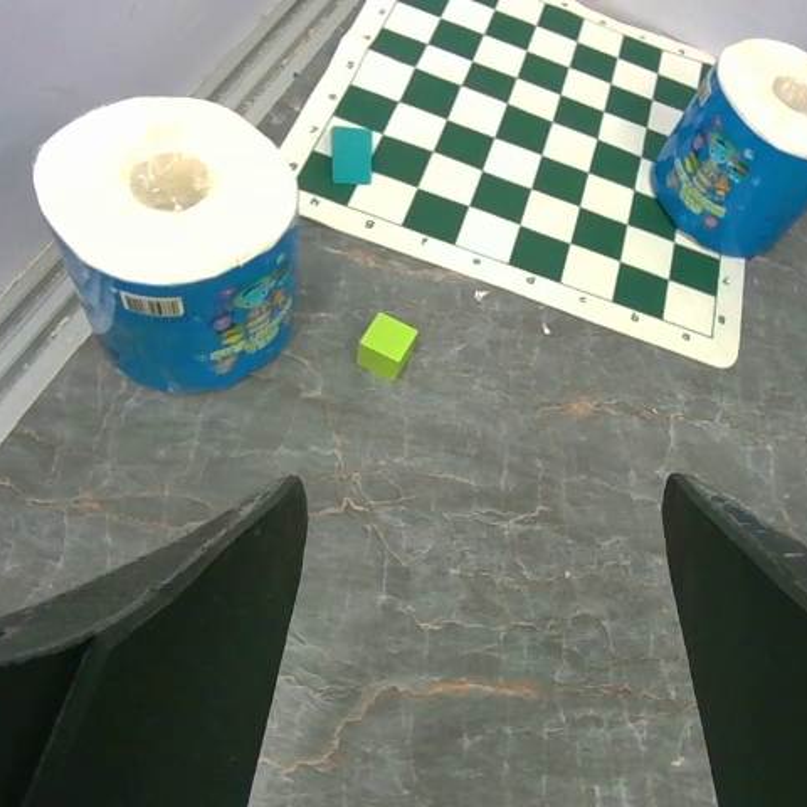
In the camera image, which way does the gripper travel when it goes straight from the roll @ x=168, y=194 over to the small green cube @ x=385, y=345: right or left?
=> right
If pixel size alone were used to judge real size, would that method overestimate or underestimate the small teal block @ x=350, y=147 relative to the roll?
=> underestimate
If the rule is 'grab the roll unless it is closer to the camera than the small teal block @ x=350, y=147', should the roll be grabbed?
=> no
Suppose someone pokes the roll so it slides right in the picture; does it go toward the centre or away from the centre of the frame?
=> toward the centre
Judging by the camera image, is 'the gripper is not to the left of the small green cube @ x=385, y=345' false or true?
=> true
